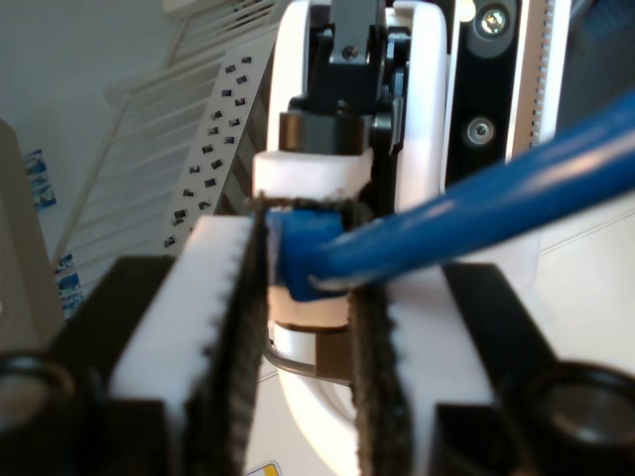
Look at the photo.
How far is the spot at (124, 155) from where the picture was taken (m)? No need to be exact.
3.5 m.
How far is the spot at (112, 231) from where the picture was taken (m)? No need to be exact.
3.4 m.
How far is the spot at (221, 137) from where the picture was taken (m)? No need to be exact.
3.4 m.
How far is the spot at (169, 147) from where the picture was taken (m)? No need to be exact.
3.5 m.
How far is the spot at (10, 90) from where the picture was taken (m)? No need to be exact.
3.2 m.
